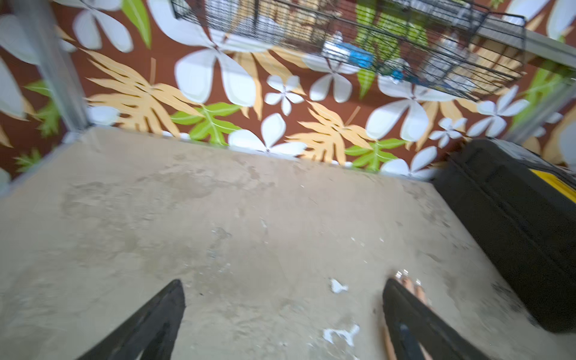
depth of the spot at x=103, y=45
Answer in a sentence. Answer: Looking through the camera, the spot at x=103, y=45 is about 0.424 meters away.
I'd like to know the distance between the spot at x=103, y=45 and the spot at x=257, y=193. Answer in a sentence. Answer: The segment joining the spot at x=103, y=45 and the spot at x=257, y=193 has a length of 0.437 meters.
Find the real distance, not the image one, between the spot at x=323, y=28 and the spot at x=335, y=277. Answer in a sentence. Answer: Measured point to point, the spot at x=323, y=28 and the spot at x=335, y=277 are 0.471 meters apart.
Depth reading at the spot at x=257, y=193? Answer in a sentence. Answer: The distance from the camera to the spot at x=257, y=193 is 0.464 meters.
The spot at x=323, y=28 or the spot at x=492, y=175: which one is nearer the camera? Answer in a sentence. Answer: When the spot at x=323, y=28 and the spot at x=492, y=175 are compared by distance to the camera, the closer is the spot at x=323, y=28.
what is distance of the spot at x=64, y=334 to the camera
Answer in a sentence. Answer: The spot at x=64, y=334 is at a depth of 0.237 meters.
